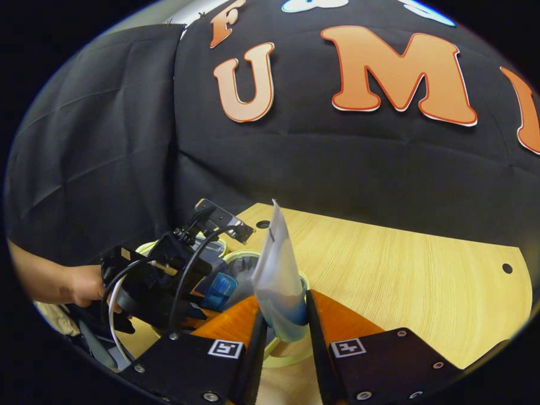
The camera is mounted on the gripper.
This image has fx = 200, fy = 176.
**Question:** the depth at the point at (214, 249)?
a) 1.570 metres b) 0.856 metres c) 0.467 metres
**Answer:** c

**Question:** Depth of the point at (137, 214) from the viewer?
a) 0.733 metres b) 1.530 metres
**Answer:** a

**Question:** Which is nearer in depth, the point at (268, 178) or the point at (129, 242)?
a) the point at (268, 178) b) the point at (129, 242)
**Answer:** a

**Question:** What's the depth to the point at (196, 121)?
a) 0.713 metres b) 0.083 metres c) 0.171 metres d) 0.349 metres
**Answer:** a

